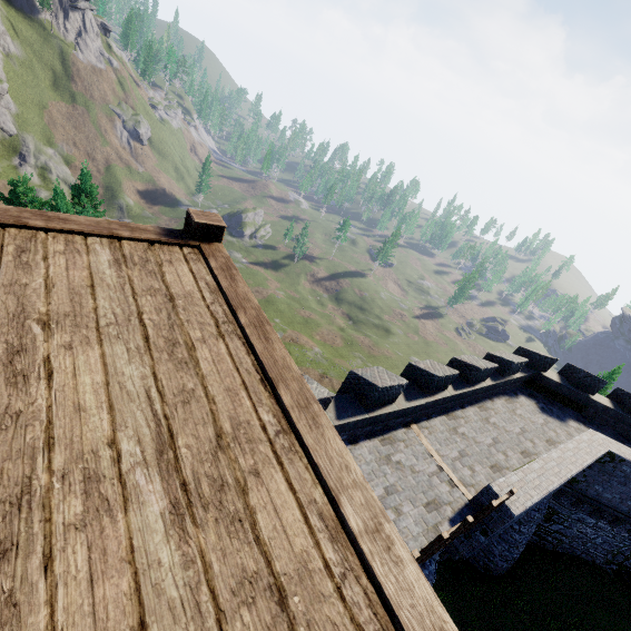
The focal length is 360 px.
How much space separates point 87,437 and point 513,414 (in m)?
17.7

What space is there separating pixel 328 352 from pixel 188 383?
58216 millimetres

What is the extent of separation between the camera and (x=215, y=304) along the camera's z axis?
9.34 ft

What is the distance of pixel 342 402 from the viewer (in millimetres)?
10605

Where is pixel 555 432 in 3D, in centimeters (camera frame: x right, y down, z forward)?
(1093, 533, 1587)

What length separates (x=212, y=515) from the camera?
1571 mm

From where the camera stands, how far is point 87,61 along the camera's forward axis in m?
79.6

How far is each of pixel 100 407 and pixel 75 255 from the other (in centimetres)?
146

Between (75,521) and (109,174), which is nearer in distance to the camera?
(75,521)

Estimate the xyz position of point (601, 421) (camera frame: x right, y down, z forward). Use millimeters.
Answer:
(14882, 5527, 18144)

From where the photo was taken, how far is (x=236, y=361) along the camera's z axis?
2424 millimetres

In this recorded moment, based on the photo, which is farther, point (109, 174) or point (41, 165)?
point (109, 174)

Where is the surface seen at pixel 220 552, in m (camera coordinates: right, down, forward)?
(-0.39, 0.99, 1.47)

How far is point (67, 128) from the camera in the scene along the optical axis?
7397 cm

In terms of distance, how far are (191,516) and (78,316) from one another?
1.43 m

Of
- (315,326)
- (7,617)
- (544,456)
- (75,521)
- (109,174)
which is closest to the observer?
(7,617)

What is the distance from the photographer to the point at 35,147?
67.6 meters

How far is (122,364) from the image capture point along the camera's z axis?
6.73ft

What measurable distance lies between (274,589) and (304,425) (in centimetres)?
83

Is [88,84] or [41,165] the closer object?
[41,165]

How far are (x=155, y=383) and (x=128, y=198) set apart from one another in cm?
8927

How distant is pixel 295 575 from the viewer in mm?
1499

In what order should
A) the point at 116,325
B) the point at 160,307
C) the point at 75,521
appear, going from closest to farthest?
the point at 75,521 < the point at 116,325 < the point at 160,307
